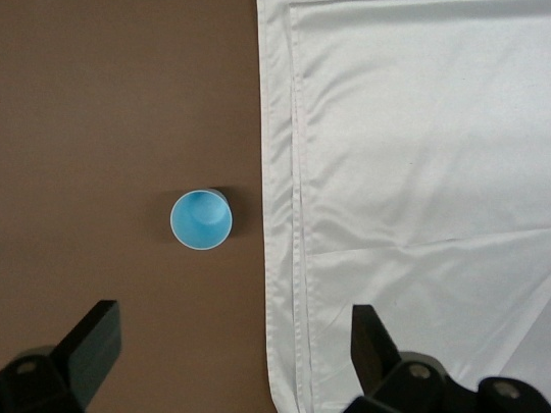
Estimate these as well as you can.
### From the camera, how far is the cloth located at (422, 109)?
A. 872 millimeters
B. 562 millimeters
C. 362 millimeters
B. 562 millimeters

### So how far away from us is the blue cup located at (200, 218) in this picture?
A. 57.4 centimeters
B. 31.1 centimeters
A. 57.4 centimeters

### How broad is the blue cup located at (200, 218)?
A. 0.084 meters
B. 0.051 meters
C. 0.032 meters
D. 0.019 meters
A. 0.084 meters

